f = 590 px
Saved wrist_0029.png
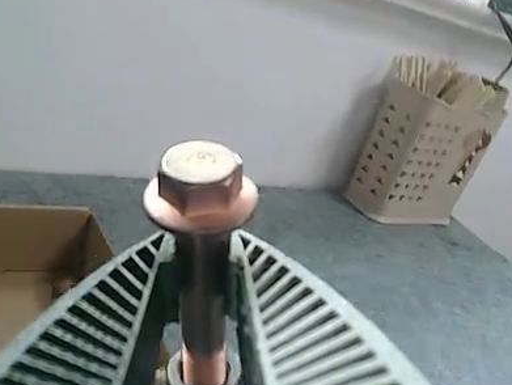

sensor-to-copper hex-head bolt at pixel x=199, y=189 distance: 106mm
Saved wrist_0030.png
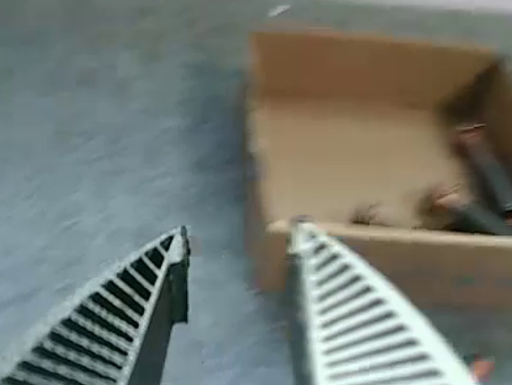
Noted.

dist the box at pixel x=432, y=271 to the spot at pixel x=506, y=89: 138mm
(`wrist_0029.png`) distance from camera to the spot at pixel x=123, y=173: 574mm
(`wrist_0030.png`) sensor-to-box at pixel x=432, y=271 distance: 268mm
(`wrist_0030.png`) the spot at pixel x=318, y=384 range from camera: 81mm
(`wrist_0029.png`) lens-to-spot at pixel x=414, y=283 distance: 594mm
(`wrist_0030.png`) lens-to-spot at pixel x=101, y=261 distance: 277mm
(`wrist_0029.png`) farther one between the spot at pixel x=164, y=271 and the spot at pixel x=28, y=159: the spot at pixel x=28, y=159
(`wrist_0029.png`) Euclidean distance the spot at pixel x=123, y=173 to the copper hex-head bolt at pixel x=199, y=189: 483mm
